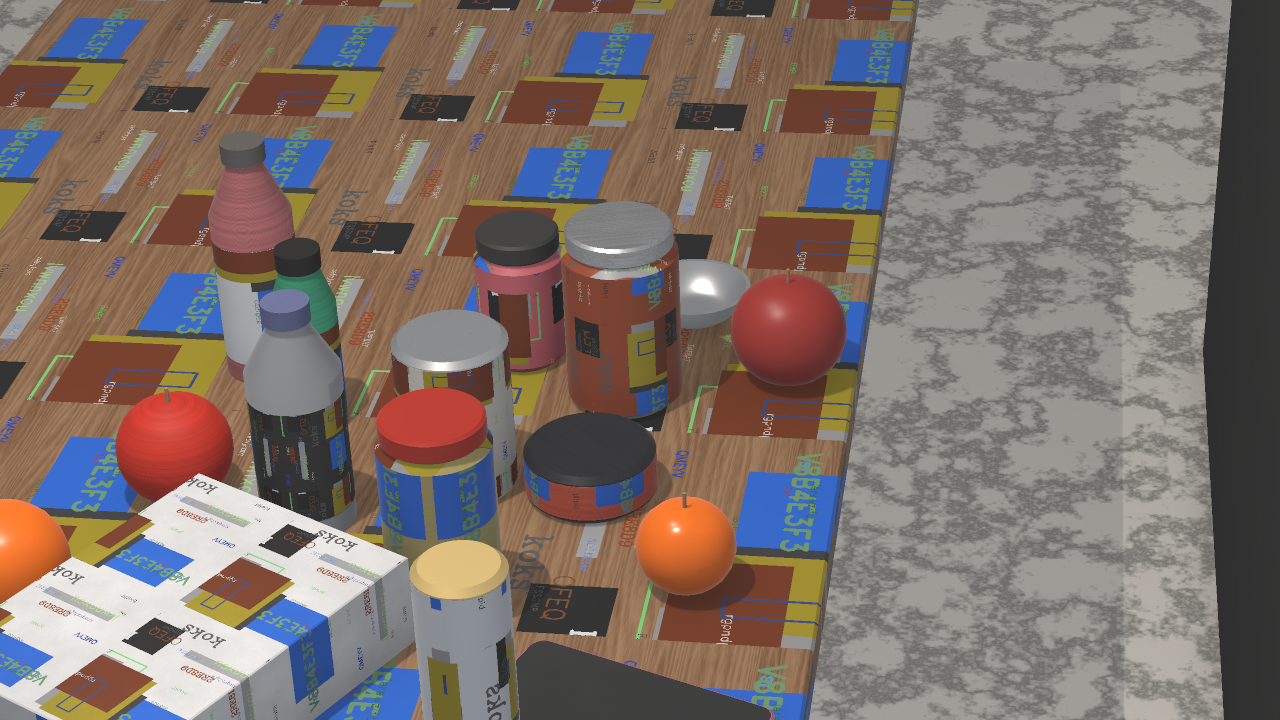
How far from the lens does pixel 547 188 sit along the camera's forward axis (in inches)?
82.94

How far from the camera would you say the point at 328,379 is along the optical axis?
64.96 inches

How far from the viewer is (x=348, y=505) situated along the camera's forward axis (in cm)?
170.2

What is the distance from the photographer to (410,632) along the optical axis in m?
1.595

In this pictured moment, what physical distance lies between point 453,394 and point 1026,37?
2347 mm

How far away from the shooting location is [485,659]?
143.8 cm

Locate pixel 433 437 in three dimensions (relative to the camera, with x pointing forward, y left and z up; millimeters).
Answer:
(1550, 118, -44)

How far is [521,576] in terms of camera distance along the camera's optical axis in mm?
1656

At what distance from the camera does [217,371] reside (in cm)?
188.2

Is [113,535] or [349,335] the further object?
[349,335]

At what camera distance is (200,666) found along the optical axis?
4.880ft

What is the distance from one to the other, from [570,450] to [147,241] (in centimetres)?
49.7

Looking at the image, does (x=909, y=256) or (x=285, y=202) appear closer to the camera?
(x=285, y=202)

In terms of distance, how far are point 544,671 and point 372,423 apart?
0.317 metres

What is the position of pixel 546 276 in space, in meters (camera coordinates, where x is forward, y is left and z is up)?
(1.829, 0.063, 0.057)

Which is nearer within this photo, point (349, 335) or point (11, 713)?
point (11, 713)

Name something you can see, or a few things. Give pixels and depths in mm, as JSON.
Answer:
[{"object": "bottle", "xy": [245, 241], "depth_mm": 1808}]

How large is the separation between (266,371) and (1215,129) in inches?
84.28
